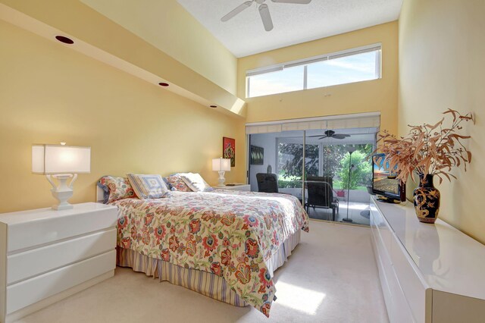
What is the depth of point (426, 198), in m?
1.62
